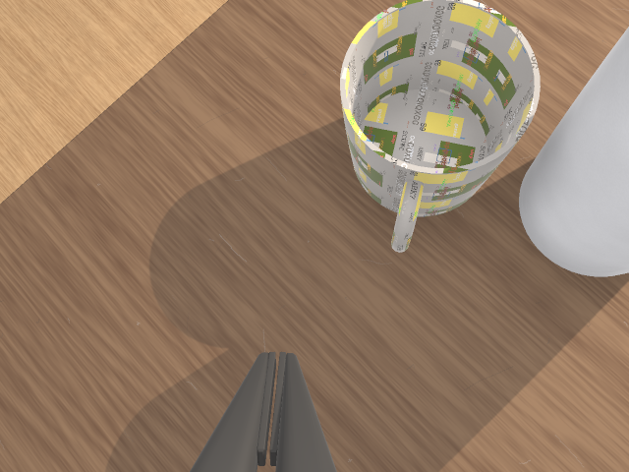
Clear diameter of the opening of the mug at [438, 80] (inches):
3.7
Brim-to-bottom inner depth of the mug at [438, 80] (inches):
3.4
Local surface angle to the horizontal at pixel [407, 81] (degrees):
87
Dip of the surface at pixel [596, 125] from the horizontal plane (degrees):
89
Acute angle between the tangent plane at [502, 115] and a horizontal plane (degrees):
87
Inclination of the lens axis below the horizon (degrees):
76
